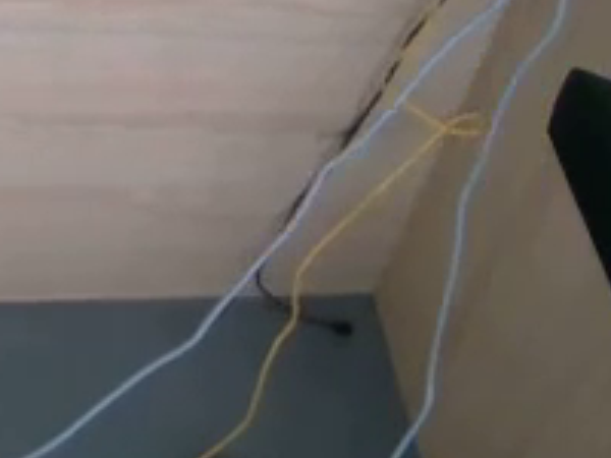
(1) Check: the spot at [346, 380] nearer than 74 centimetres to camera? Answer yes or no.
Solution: no
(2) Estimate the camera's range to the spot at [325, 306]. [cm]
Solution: That's 128.8 centimetres.
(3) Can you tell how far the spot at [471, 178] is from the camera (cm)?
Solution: Its depth is about 108.2 centimetres.
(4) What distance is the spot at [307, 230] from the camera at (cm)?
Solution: 119.3 centimetres from the camera.
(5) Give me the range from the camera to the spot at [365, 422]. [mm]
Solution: Maybe 1220 millimetres.
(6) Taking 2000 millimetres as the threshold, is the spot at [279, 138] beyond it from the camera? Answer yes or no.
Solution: no
